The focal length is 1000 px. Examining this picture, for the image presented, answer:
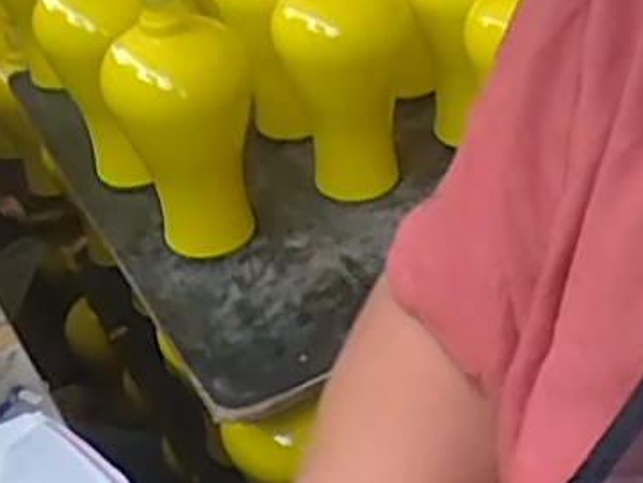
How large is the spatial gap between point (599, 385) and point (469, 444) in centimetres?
8.8

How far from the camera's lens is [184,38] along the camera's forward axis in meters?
0.66

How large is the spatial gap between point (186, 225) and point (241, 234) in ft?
0.20

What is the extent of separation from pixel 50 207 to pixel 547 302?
1114mm

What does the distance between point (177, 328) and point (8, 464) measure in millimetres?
197

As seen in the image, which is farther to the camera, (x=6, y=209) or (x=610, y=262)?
(x=6, y=209)

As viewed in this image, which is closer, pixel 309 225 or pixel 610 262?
pixel 610 262

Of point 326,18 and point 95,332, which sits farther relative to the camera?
point 95,332

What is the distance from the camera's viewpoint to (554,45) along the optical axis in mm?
263

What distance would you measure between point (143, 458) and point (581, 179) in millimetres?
927

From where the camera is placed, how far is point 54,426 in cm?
53.5

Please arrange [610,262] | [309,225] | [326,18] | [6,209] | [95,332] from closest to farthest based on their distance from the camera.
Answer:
[610,262] < [326,18] < [309,225] < [95,332] < [6,209]

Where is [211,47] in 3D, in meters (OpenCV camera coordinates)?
(-0.076, -0.133, 0.685)

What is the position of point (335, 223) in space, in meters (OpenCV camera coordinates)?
(0.011, -0.014, 0.781)

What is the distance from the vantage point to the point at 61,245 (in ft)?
4.29

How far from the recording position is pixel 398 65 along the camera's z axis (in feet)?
2.45

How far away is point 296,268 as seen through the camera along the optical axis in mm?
740

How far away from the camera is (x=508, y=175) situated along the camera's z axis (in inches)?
11.34

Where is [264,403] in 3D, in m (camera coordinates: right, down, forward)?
(-0.036, 0.102, 0.634)

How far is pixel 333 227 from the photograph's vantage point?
0.78m

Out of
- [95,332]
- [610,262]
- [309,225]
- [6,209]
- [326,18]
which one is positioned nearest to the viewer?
[610,262]

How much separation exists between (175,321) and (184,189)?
0.10m

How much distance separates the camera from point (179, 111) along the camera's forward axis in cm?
68.6
